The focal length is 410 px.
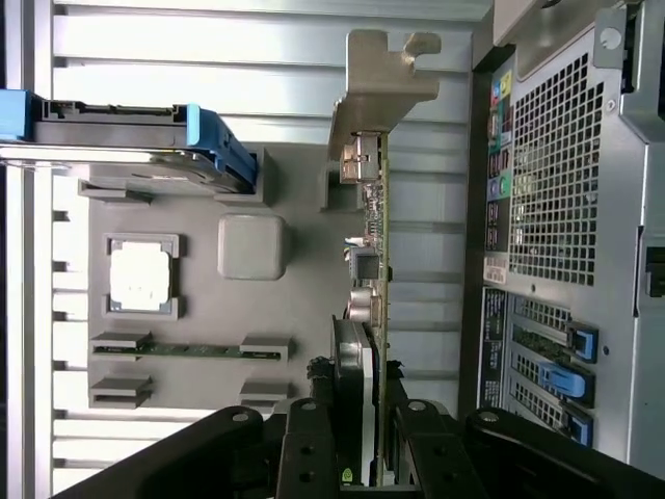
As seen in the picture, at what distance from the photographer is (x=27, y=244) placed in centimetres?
32.2

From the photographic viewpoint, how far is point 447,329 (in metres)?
0.328

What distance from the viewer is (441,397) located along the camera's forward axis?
0.330 m

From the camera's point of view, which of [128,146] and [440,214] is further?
[440,214]

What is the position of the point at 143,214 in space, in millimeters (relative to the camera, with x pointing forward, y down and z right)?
(315, -31, -145)

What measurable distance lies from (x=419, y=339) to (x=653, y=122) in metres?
0.213

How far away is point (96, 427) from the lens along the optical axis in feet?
1.084

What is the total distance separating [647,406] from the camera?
0.521ft

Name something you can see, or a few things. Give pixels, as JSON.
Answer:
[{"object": "gpu", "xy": [371, 239]}]

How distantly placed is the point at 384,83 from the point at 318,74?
0.238 m

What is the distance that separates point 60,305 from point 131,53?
0.208m

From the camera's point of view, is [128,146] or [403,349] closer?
[128,146]

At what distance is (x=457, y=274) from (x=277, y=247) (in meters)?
0.193

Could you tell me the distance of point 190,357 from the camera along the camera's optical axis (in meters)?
0.291

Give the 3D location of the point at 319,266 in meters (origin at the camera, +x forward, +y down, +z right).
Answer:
(0.319, 0.009, -0.009)

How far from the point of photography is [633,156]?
0.161m

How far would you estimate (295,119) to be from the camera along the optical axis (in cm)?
32.0

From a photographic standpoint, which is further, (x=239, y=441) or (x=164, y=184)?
(x=164, y=184)
